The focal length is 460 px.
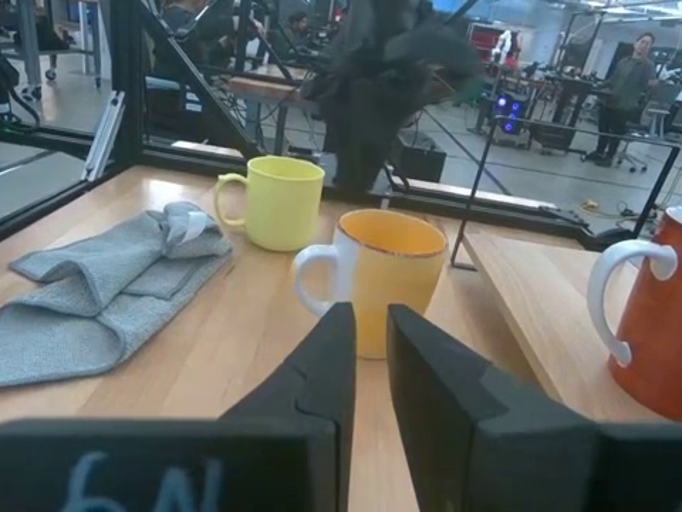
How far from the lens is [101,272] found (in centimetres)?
35.5

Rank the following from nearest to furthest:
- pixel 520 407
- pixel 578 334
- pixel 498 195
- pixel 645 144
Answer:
pixel 520 407 → pixel 578 334 → pixel 498 195 → pixel 645 144

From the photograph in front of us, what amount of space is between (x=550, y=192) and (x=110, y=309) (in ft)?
10.735

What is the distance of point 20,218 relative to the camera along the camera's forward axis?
482 mm

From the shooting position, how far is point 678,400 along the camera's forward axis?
0.960 feet

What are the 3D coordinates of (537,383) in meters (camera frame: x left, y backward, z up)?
(-0.153, -0.366, -0.099)

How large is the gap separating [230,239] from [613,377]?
39.4 cm

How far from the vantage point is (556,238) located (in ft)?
2.329

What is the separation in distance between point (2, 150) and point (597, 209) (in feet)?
10.657

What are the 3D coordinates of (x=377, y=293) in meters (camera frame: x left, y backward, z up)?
(-0.026, -0.345, -0.028)

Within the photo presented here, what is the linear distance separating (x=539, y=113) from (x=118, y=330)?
151.24 inches

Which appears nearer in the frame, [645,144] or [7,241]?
[7,241]

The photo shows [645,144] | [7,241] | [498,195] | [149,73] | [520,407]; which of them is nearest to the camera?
[520,407]

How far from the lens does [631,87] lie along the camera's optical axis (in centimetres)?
341.3

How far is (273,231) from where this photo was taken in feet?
1.657

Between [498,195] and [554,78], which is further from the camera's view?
[554,78]

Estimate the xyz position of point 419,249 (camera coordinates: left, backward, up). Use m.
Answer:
(-0.065, -0.386, 0.005)

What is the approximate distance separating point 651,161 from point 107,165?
384.3cm

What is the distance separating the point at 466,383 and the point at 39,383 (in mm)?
317

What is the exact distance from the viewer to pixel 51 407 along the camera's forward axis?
27.7 centimetres

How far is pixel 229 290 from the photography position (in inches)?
17.15

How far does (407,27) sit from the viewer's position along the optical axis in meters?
0.383
